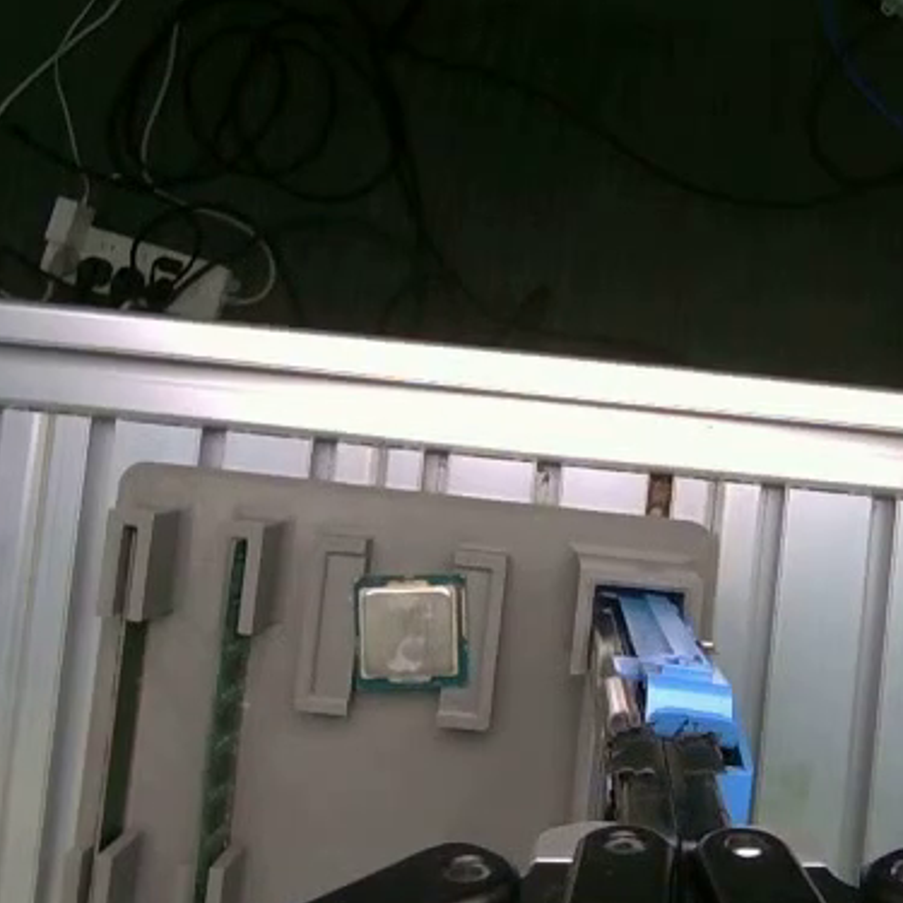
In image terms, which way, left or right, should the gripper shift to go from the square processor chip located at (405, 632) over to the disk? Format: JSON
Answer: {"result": "right"}
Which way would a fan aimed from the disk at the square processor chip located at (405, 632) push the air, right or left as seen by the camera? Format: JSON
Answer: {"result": "left"}
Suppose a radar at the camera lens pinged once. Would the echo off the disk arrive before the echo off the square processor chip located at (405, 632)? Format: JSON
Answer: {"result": "yes"}
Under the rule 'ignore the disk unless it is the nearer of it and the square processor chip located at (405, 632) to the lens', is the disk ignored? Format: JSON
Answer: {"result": "no"}
